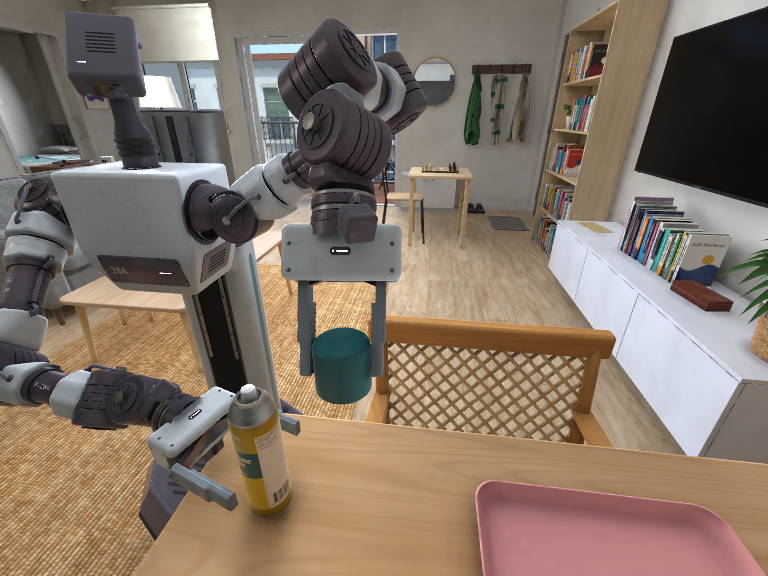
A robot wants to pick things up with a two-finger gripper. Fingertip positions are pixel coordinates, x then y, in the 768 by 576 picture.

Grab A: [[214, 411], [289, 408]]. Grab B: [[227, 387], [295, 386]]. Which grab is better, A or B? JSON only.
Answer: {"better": "A", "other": "misses"}

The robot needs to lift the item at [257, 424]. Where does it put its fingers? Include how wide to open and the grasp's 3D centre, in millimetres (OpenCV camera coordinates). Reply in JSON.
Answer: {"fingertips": [[219, 412], [280, 416]], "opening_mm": 72, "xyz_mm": [-152, 143, 402]}

